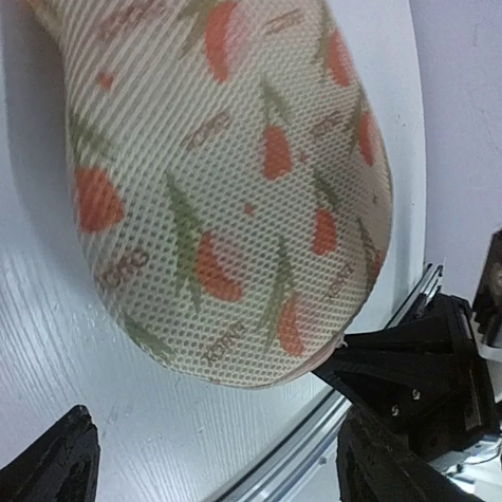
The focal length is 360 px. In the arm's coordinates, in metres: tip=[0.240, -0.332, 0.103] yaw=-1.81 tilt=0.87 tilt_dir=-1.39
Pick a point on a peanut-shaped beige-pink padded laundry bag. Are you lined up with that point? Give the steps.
Peanut-shaped beige-pink padded laundry bag: pixel (229, 177)
Going straight down, the gripper lands at: (73, 337)
Gap right in the image ≈ 0.036 m
Gap up in the image ≈ 0.071 m
Image right, in the arm's axes = (cos(yaw), sin(yaw)) = (cos(-1.81), sin(-1.81)) = (-0.237, -0.972)
Image up, in the arm's axes = (-sin(yaw), cos(yaw)) = (0.972, -0.237)
Move = gap right * image right + gap up * image up = 0.036 * (-0.237, -0.972) + 0.071 * (0.972, -0.237) = (0.060, -0.052) m
Target = tip + move = (0.240, -0.332) + (0.060, -0.052) = (0.300, -0.384) m
Distance to move = sqrt(0.060^2 + (-0.052)^2) = 0.079 m
Lined up (within 0.02 m)? 0.079 >= 0.02, so no
